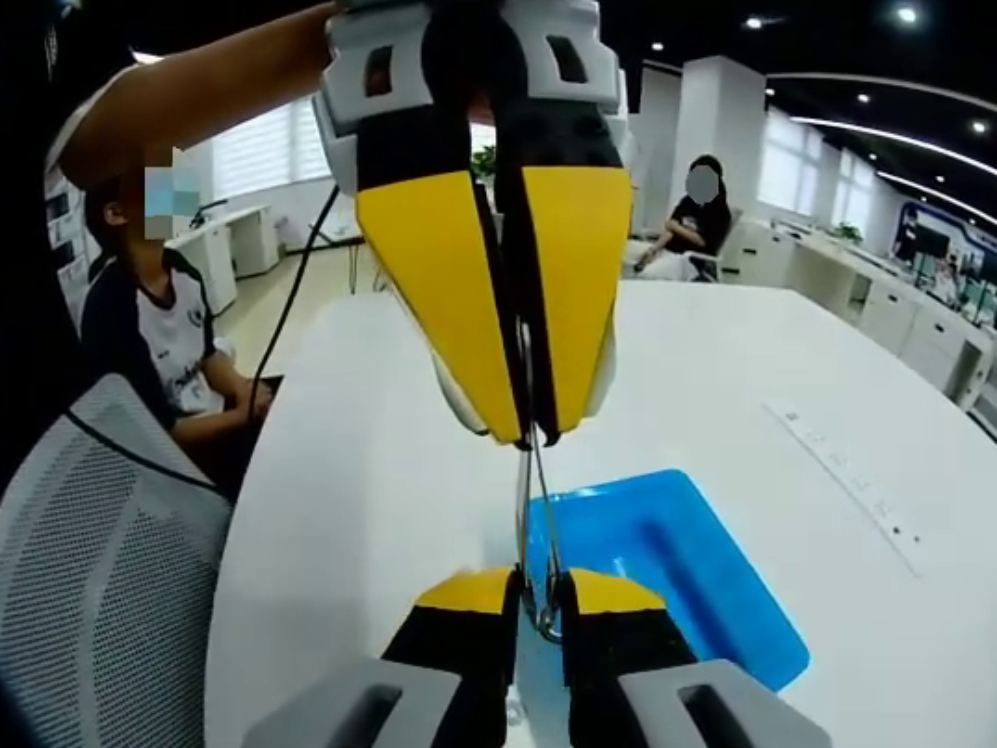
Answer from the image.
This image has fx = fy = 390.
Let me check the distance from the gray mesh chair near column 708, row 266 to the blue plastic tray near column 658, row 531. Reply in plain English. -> As the crow flies, the gray mesh chair near column 708, row 266 to the blue plastic tray near column 658, row 531 is 213.6 cm.
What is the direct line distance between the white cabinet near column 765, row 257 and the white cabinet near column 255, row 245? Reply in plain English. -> The real-world distance between the white cabinet near column 765, row 257 and the white cabinet near column 255, row 245 is approximately 476.7 cm.
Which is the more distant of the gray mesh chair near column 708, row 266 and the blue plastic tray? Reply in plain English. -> Between the gray mesh chair near column 708, row 266 and the blue plastic tray, the greater distance from the camera belongs to the gray mesh chair.
